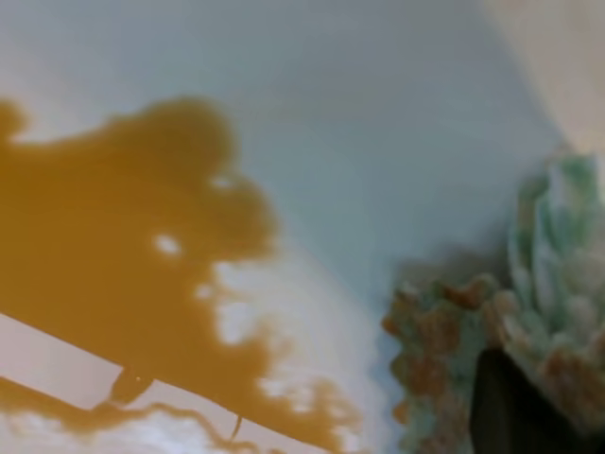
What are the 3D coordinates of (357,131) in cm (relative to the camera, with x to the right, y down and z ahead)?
(1.5, -2.6, 13.2)

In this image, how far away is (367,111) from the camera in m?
0.13

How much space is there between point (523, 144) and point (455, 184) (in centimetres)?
1.7

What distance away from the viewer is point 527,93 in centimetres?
12.7

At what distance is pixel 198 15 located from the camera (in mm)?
125

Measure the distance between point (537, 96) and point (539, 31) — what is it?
14mm

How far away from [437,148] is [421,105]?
0.01 metres

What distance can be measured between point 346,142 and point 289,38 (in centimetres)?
2.6

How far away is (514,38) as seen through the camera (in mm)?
123

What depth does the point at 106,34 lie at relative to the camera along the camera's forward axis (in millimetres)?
127

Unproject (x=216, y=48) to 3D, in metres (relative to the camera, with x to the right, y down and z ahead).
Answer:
(-0.017, -0.043, 0.128)

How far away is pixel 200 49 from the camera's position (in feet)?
0.42

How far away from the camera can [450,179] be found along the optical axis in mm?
135

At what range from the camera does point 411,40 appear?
0.409 feet

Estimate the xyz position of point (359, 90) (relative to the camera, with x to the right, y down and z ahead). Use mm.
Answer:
(15, -34, 128)

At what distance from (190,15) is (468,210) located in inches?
3.04

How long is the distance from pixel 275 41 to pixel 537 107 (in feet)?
0.20

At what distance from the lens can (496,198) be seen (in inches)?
5.36
